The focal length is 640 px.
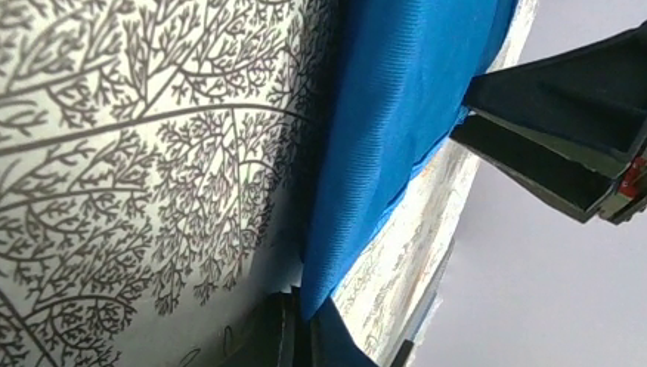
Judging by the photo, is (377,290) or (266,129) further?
(377,290)

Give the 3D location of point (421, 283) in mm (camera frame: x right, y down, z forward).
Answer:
(85, 87, 550)

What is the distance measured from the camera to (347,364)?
0.096 m

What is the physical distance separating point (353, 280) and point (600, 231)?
0.588 meters

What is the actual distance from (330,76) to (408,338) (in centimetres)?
54.7

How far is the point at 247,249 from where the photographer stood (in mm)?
120

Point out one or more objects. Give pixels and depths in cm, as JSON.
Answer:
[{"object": "napkin", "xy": [423, 21], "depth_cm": 12.2}]

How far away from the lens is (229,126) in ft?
0.308

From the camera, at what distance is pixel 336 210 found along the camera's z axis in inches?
5.08

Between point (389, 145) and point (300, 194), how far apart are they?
0.072 ft

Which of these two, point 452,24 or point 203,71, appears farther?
point 452,24

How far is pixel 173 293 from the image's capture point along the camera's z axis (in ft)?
0.315

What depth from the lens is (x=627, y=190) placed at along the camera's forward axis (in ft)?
0.933

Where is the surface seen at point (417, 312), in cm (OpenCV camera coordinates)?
(9.3, 12.9, 62.9)

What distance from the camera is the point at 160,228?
8.5 centimetres

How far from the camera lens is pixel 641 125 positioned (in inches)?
10.34
